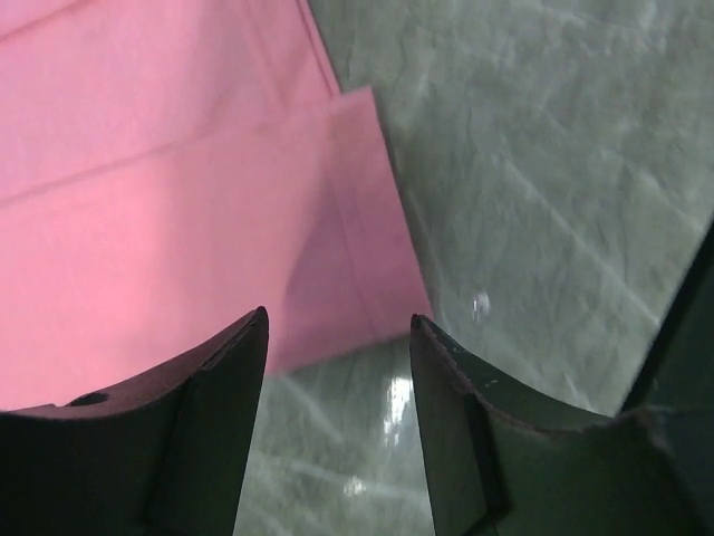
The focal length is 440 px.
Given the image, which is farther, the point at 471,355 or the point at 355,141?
the point at 355,141

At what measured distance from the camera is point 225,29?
0.547 ft

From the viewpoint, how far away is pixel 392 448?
185mm

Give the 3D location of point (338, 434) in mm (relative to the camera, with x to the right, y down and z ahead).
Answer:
(-7, 69, 185)

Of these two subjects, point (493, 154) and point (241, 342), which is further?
point (493, 154)

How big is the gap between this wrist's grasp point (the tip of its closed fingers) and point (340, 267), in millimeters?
33

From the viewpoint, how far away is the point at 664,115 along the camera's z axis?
0.558 ft

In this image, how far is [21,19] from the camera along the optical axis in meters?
0.166

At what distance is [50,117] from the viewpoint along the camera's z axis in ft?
0.558

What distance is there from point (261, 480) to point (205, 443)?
112 mm

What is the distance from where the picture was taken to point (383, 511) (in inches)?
7.43

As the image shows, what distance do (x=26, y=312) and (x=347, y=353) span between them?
0.134m

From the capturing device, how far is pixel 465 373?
0.092 metres

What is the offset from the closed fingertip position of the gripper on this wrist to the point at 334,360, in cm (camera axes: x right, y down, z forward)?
(-0.3, 1.9, 3.2)

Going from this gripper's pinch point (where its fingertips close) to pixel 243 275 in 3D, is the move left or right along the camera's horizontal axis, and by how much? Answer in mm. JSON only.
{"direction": "left", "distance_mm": 39}

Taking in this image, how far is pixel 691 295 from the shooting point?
0.583 ft

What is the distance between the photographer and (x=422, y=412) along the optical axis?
12.2 cm

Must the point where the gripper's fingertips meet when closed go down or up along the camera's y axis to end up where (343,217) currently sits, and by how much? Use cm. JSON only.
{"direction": "up", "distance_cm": 3.9}

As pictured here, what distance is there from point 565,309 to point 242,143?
14.7cm

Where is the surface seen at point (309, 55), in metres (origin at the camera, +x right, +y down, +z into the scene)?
(-0.018, -0.083, 0.168)

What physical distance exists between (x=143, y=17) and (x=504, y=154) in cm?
15.0

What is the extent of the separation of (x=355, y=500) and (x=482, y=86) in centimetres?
17.9

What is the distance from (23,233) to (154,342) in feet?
0.223

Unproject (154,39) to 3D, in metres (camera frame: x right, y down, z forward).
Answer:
(-0.078, -0.089, 0.167)

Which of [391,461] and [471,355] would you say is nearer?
[471,355]
